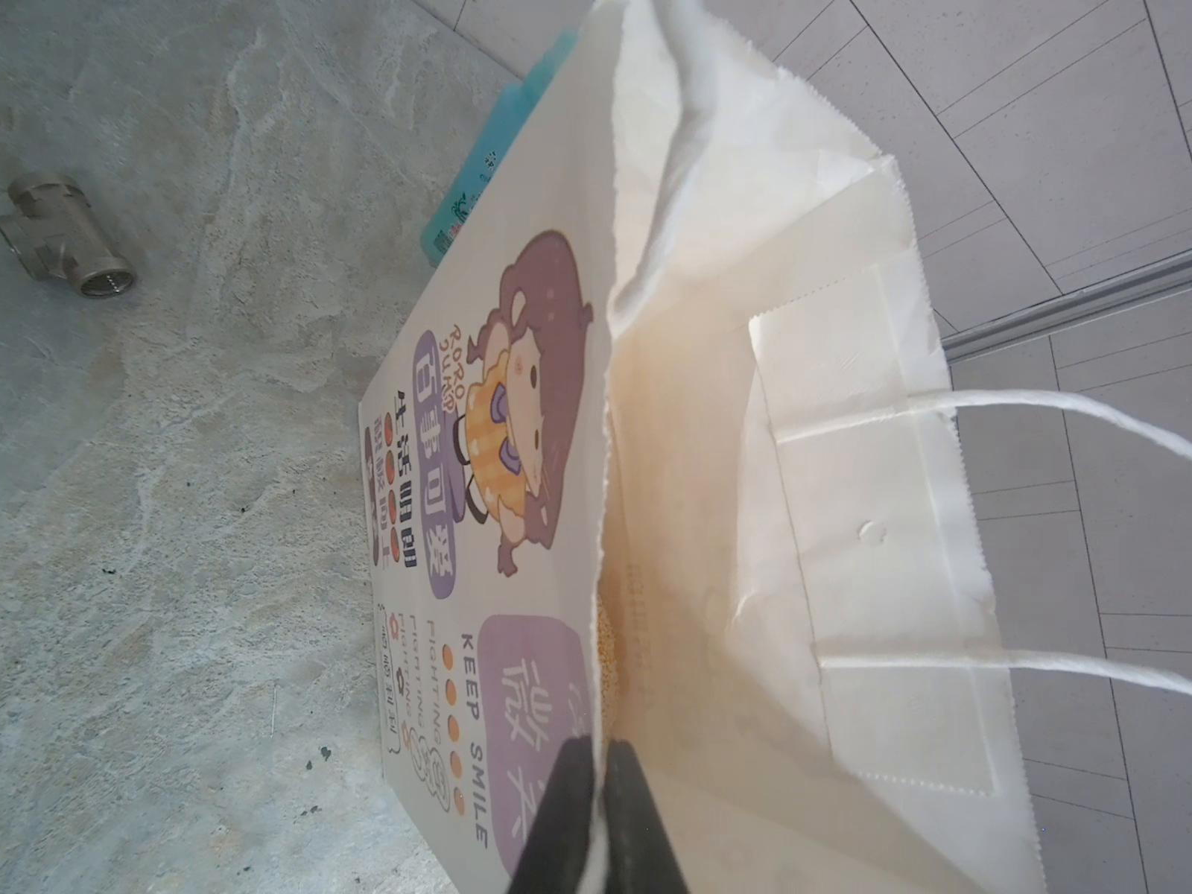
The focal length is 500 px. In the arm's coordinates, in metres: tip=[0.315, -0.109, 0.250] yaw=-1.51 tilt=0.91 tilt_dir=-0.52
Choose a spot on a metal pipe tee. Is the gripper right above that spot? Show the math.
Metal pipe tee: pixel (64, 236)
Spot straight below the gripper: (524, 731)
Error right in the picture ≈ -0.142 m
Error up in the picture ≈ 0.185 m
Picture right, in the arm's axes = (cos(yaw), sin(yaw)) = (cos(-1.51), sin(-1.51)) = (0.061, -0.998)
Picture up, in the arm's axes = (-sin(yaw), cos(yaw)) = (0.998, 0.061)
Move = error right × picture right + error up × picture up = -0.142 × (0.061, -0.998) + 0.185 × (0.998, 0.061) = (0.176, 0.153) m
New position = tip + move = (0.315, -0.109) + (0.176, 0.153) = (0.491, 0.044) m
Length of the move = √(0.176² + 0.153²) = 0.233 m
Lined up (within 0.02 m)? 0.233 ≥ 0.02, so no
